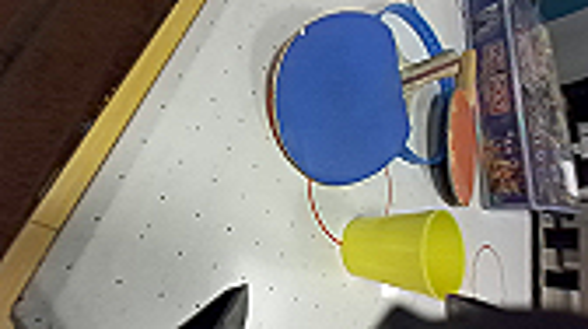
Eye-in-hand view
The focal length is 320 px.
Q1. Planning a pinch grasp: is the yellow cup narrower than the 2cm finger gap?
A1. No

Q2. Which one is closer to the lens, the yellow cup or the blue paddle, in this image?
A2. The yellow cup

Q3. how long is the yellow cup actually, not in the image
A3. About 10.7cm

